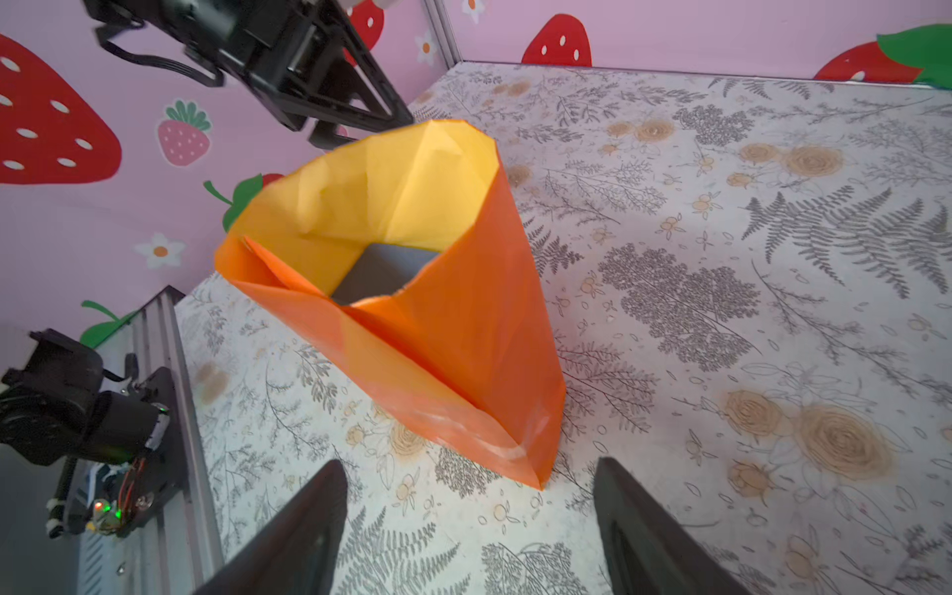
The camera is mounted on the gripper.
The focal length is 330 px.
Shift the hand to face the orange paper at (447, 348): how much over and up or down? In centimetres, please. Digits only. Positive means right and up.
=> -0.9, 1.8
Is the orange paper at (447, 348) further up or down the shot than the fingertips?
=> up
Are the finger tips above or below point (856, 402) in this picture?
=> below
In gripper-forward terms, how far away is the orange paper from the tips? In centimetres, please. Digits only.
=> 3.5
